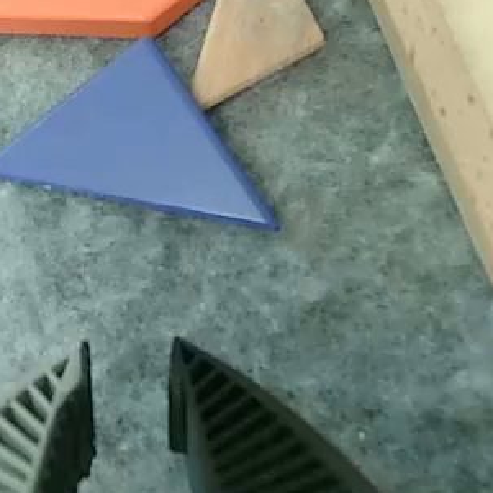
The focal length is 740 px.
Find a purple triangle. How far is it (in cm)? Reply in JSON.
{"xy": [138, 151], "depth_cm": 15.4}
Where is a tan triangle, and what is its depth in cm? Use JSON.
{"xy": [254, 13], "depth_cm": 15.8}
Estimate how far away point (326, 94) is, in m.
0.161
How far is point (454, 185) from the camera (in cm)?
14.9
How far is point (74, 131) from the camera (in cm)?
15.8
